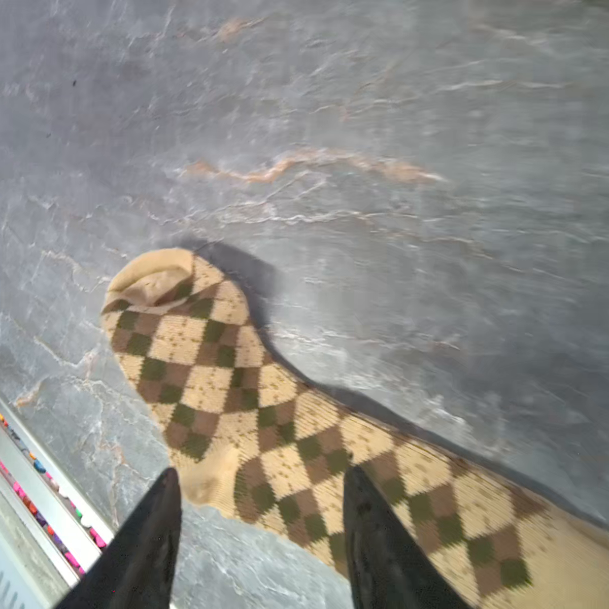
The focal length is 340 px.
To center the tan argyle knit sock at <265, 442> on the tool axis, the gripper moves 0.2 centimeters right and 7.0 centimeters down.
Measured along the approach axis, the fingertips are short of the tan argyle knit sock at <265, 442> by 7.9 centimeters.
